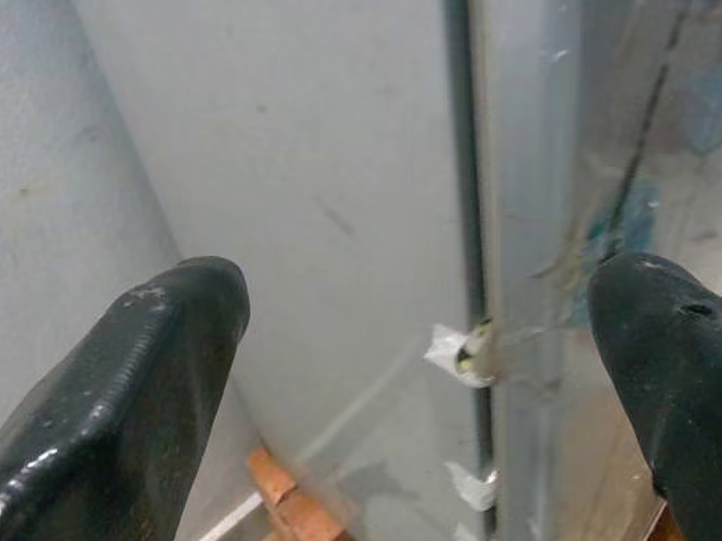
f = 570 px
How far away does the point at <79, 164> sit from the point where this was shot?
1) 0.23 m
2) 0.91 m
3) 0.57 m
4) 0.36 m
3)
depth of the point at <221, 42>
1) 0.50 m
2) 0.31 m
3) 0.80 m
2)
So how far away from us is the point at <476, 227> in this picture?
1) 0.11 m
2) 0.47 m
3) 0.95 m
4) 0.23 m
4)
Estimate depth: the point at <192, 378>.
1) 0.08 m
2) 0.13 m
1)
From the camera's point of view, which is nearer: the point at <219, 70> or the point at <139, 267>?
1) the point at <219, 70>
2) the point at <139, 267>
1)
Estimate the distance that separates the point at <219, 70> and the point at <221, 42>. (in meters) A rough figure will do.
0.02 m
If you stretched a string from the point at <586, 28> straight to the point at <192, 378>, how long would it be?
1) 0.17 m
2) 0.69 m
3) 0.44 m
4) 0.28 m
1)
